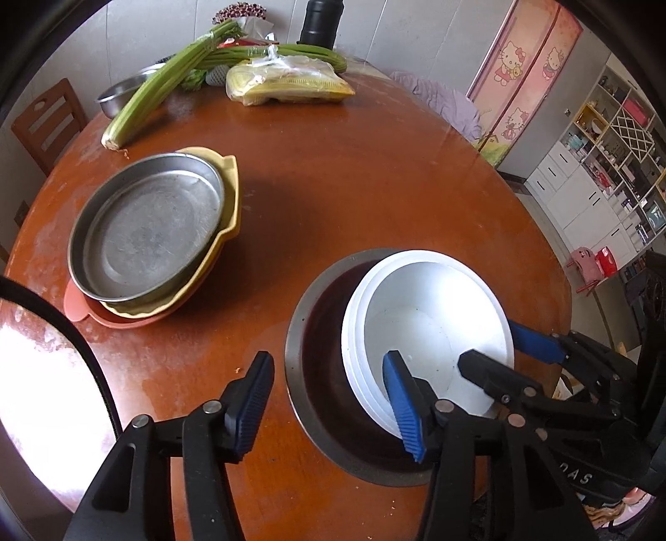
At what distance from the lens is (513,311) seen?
227 mm

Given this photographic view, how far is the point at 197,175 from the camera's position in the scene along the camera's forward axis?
0.584 ft

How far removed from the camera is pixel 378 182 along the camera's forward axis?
0.271m

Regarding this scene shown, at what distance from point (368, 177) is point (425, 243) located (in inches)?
4.07

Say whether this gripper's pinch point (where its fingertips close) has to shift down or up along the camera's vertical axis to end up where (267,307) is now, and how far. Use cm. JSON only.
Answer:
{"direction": "up", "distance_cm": 2.3}

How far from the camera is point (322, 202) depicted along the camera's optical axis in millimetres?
237

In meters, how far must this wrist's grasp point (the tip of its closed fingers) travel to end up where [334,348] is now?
0.006

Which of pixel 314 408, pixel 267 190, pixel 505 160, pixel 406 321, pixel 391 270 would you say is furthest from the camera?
pixel 505 160

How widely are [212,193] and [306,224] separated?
86 mm

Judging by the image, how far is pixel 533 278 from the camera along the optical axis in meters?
0.264

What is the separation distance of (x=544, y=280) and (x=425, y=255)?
0.277 metres

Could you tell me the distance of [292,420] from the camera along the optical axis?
14.5 cm

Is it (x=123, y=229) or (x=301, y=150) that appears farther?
(x=301, y=150)

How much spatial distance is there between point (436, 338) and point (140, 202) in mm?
257

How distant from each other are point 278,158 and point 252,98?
16.5 cm

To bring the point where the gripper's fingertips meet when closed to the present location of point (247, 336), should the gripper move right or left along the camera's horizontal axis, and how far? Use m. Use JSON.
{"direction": "left", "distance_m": 0.056}

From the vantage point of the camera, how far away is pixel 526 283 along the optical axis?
0.255 meters

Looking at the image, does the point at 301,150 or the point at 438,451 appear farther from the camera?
the point at 301,150

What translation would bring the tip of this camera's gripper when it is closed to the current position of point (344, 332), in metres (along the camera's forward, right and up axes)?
(-0.009, 0.007, 0.015)

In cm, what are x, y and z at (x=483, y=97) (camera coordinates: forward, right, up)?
(110.6, 102.8, 130.3)

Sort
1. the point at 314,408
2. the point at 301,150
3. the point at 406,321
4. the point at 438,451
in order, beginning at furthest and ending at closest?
the point at 301,150
the point at 406,321
the point at 314,408
the point at 438,451

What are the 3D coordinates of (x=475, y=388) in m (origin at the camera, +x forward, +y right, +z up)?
(0.129, 0.088, -0.059)

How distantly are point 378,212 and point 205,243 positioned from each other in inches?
6.76

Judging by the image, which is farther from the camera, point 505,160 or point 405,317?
point 505,160

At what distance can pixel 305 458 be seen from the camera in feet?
0.442

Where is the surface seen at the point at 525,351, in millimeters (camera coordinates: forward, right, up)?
(142, 142, -43)

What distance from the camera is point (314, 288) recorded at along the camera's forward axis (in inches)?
5.58
